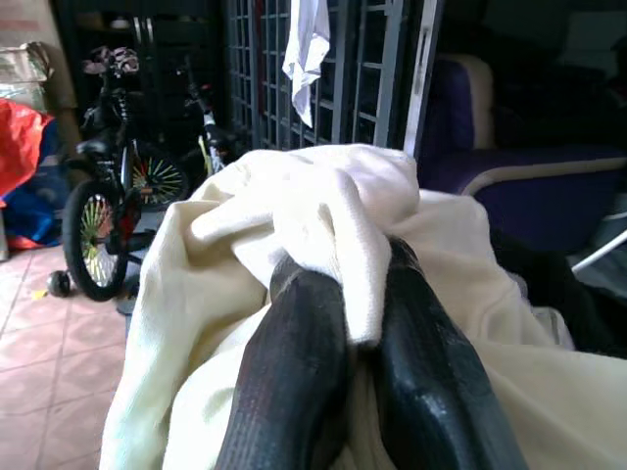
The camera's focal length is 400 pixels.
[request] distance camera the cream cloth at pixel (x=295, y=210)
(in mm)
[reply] Roughly 81 mm from the viewpoint.
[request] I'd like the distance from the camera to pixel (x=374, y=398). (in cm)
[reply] Its depth is about 6 cm.
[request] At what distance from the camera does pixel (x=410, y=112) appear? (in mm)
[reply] I'd say 1149 mm.
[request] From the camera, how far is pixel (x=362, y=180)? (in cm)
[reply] Estimated at 11 cm.
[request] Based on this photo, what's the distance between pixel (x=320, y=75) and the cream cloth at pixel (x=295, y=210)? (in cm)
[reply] Close to 131 cm.
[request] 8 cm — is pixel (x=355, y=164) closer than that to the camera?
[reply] No.
